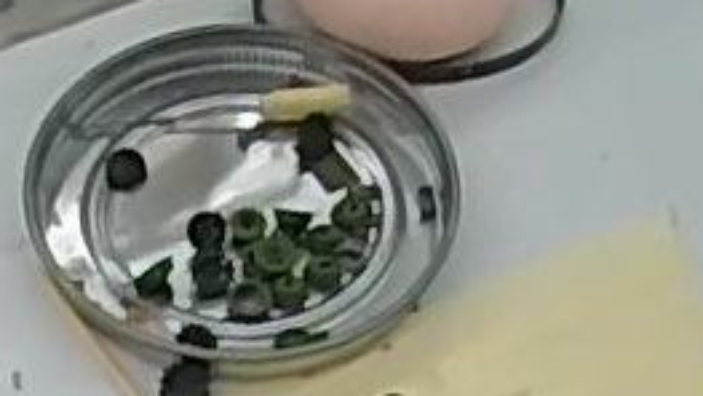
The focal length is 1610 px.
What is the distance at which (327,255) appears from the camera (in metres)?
0.30

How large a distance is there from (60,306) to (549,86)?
11.1cm

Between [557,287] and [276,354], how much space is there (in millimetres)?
55

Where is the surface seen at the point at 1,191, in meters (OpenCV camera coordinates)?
(-0.067, -0.001, 0.308)

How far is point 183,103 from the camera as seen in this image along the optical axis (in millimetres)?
322

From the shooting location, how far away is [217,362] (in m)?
0.28

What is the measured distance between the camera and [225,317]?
29.2cm

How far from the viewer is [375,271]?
299 mm

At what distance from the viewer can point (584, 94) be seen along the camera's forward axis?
0.33 meters

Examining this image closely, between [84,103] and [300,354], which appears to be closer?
[300,354]

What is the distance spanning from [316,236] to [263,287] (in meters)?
0.02

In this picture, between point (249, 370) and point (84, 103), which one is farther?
point (84, 103)

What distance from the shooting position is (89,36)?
33.6 centimetres

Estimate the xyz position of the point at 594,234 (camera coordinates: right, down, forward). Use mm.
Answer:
(47, 7, 309)

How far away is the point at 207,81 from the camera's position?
1.068 ft

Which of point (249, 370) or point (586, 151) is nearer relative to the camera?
point (249, 370)

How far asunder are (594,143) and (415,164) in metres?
0.04

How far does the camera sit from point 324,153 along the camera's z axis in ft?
1.04

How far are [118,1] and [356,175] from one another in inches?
2.71

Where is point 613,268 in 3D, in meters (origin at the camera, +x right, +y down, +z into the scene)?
(0.049, 0.013, 0.304)
